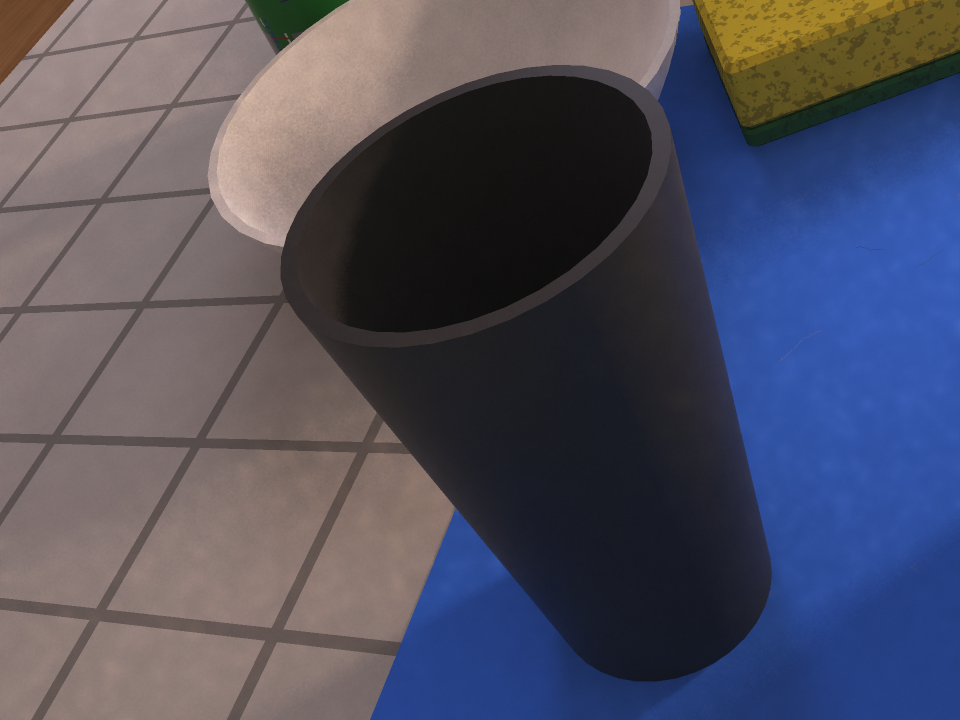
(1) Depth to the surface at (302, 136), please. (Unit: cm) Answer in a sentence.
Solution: I'd say 42.9 centimeters.
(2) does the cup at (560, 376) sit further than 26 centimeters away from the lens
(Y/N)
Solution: N.
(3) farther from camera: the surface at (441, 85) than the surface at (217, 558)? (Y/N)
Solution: Y.
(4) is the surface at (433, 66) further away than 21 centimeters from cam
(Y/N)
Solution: Y.
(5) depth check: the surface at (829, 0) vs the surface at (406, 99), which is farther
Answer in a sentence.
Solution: The surface at (406, 99) is further.
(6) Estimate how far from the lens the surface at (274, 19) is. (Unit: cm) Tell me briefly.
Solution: 45.1 centimeters from the camera.
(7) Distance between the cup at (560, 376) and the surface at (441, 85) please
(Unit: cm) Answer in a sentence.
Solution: That's roughly 26.2 centimeters.
